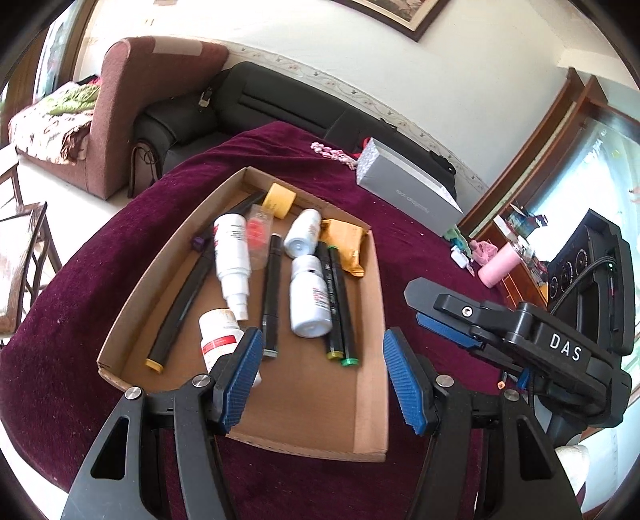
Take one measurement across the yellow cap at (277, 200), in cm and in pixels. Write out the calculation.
True size ≈ 3.4 cm
Edges: (266, 195), (291, 207)
Size in the image = sqrt((291 - 266)^2 + (207 - 195)^2) = 28 px
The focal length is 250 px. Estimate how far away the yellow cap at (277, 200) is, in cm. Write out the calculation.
Distance from the camera = focal length * true size / size in the image = 250 * 3.4 / 28 = 30.4 cm
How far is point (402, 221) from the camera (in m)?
0.54
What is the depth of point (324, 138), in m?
1.32
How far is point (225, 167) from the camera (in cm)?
32.2
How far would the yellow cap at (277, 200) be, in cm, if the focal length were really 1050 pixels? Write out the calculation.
Distance from the camera = focal length * true size / size in the image = 1050 * 3.4 / 28 = 127.5 cm
